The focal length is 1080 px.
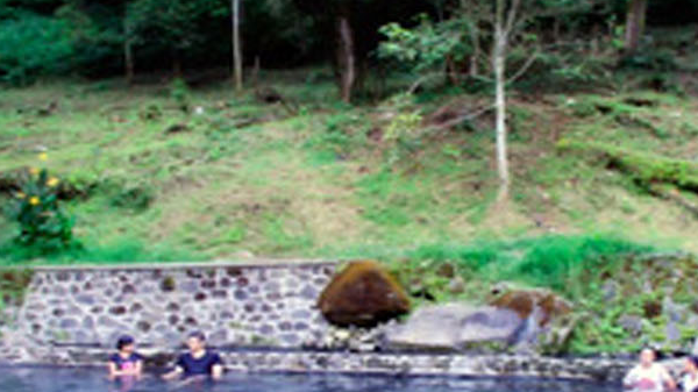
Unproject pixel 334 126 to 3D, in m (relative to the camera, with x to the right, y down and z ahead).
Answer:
(-0.30, -1.52, 24.00)

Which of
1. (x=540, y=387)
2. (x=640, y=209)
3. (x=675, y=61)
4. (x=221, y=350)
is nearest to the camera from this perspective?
(x=540, y=387)

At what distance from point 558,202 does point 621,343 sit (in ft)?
17.6

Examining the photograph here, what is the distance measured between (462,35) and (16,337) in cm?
944

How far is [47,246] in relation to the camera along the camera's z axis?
64.5ft

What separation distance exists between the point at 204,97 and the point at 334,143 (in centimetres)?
843

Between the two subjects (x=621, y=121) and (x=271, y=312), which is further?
(x=621, y=121)

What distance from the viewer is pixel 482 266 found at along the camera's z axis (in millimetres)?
15826

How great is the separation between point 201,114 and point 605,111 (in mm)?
10058

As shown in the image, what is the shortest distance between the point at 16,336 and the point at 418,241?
6758 mm

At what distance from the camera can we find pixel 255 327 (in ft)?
53.9

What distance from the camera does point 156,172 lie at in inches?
912

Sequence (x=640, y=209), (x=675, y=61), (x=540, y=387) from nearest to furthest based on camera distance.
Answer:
(x=540, y=387) → (x=640, y=209) → (x=675, y=61)

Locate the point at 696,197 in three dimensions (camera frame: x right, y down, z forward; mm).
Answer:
(6350, 12, 19363)

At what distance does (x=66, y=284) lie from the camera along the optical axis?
17367mm

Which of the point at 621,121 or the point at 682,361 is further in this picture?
the point at 621,121

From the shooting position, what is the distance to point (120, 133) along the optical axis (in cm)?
2694

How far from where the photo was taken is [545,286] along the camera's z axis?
15.2m

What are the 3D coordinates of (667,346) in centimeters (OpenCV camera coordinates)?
(436, 205, 1444)

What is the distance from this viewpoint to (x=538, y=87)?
24.3 metres

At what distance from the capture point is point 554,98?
23.6 metres

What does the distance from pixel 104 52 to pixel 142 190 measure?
1261 cm
